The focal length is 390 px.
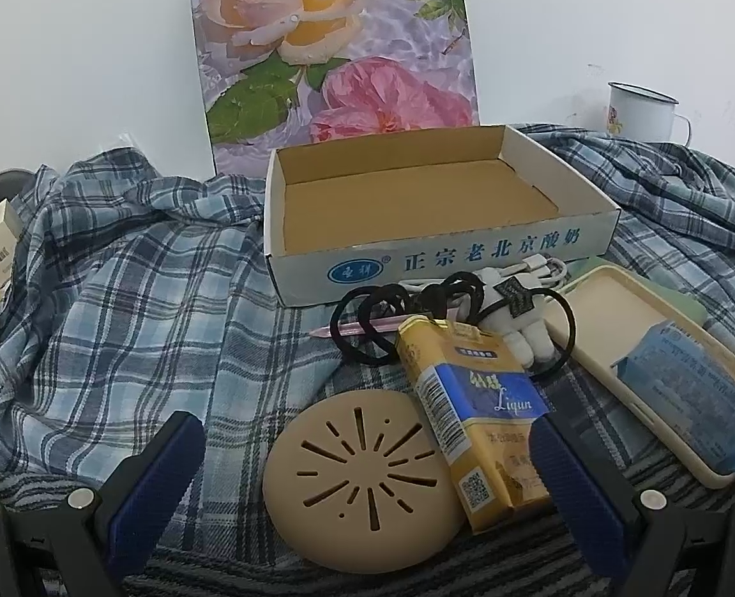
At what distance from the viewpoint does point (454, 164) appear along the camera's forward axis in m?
0.37

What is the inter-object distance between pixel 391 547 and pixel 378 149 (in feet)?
1.10

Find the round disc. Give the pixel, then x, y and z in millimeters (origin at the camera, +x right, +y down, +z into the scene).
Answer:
(361, 484), at (-2, 68, 133)

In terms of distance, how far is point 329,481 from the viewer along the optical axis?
0.13 meters

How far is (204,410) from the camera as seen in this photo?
0.588 feet

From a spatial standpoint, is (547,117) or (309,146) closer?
(309,146)

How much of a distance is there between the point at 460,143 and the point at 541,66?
9.39 inches

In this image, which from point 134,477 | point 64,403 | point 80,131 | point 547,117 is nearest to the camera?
point 134,477

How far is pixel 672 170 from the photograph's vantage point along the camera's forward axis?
0.37 metres

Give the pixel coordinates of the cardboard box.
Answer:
[432, 215]

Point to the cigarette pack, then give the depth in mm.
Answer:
(470, 414), 123 mm

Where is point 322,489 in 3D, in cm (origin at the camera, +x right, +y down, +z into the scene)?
(-1.6, 7.0, 13.1)

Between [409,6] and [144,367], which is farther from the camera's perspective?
[409,6]

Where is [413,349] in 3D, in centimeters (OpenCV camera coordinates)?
(1.8, 2.0, 15.0)

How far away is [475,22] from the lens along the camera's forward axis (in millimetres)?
394

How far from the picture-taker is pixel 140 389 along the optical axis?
0.632ft

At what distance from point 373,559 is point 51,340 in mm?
252

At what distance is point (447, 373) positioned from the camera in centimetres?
13.7

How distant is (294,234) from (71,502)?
0.26 m

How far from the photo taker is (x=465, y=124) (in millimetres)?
397
